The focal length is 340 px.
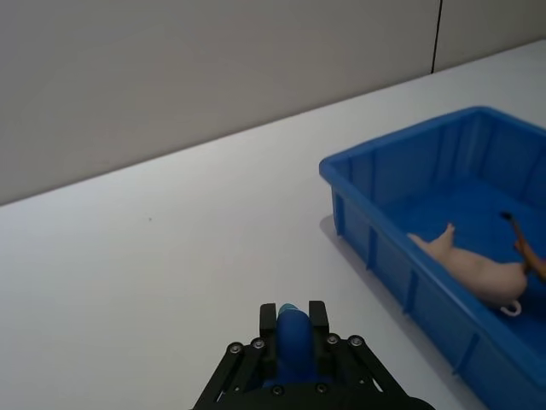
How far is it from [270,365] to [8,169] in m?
0.403

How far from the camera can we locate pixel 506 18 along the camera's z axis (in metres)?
0.563

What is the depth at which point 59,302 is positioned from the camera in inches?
10.68

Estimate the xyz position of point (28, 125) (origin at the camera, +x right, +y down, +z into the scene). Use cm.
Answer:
(-27.3, -8.2, 36.9)

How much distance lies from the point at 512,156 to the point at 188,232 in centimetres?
29.5

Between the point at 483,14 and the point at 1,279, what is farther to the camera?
the point at 483,14

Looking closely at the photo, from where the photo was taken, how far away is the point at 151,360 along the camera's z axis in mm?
224

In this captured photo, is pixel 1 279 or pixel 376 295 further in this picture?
pixel 1 279

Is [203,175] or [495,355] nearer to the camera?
[495,355]

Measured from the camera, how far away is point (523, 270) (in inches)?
8.39

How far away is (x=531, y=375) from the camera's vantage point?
130 mm

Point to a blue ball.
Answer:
[294, 335]

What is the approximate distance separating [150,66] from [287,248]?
0.268 meters

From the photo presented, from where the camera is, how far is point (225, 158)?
41.8 centimetres

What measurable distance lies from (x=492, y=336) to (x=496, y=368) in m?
0.026

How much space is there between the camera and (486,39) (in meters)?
0.573

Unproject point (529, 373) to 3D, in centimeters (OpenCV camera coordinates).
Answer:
(10.0, 6.8, 13.1)

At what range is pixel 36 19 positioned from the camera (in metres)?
0.325
